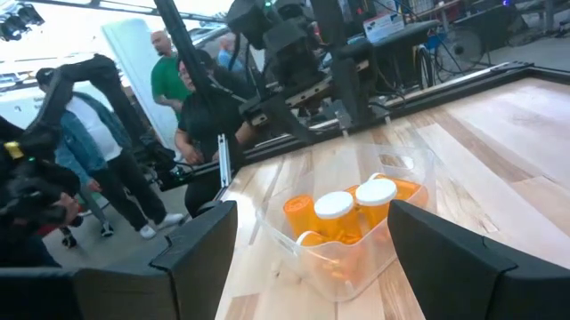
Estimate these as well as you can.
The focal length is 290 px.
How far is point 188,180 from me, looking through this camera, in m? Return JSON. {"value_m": 0.885}
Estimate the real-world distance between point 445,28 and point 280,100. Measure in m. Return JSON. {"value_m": 4.075}
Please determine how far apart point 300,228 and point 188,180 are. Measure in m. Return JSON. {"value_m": 0.633}
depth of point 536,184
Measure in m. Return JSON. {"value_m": 0.336}
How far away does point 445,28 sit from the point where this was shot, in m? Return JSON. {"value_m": 3.544}
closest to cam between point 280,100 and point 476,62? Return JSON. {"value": "point 280,100"}
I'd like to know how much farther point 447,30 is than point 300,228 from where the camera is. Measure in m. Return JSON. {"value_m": 3.111}
